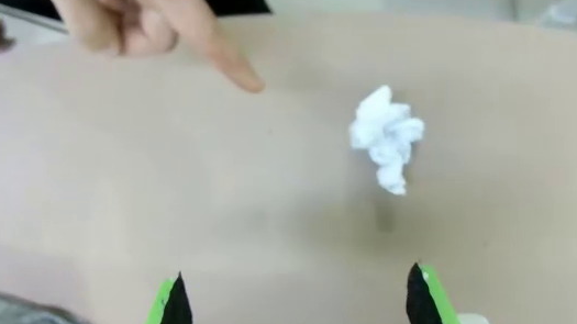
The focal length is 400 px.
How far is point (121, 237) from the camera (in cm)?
34.6
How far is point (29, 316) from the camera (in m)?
0.342
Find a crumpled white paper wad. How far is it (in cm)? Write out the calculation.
Position in the image: (386, 137)
Edge pixels: (370, 158), (417, 117)
Size in pixels = √((417 - 370)² + (158 - 117)²) = 62 px
Physical size ≈ 4.6 cm
Distance = focal length · physical size / size in pixels = 400 · 4.6 / 62 = 29.7 cm
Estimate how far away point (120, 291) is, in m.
0.349
